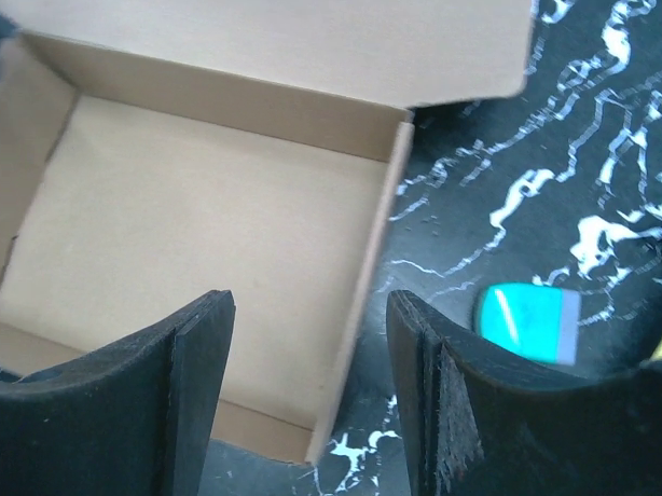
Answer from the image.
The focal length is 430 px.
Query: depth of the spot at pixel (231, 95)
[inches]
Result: Roughly 10.5 inches.
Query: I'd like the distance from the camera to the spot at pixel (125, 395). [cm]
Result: Roughly 6.8 centimeters.
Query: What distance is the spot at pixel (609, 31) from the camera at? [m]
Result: Roughly 0.289 meters.
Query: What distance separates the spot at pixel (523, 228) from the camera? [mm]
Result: Roughly 269 millimeters.
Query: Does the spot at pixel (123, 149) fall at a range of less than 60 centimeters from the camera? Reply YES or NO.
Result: YES.
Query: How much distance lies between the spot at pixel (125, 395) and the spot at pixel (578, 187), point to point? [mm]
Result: Roughly 286 millimeters.
